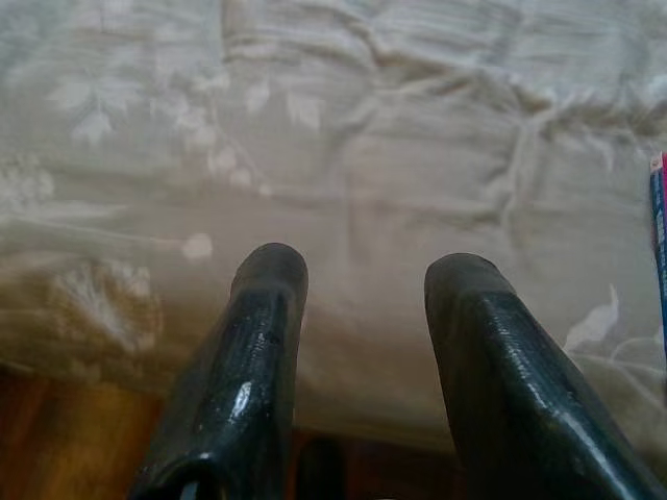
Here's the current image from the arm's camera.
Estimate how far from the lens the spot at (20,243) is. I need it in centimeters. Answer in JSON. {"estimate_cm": 29.9}
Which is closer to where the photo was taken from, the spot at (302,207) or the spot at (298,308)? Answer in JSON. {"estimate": "spot at (298,308)"}
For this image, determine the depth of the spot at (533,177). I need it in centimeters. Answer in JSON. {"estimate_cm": 35.5}
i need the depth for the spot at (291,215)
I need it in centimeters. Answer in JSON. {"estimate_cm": 32.2}
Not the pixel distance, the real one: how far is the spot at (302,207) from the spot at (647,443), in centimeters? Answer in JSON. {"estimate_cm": 30.6}
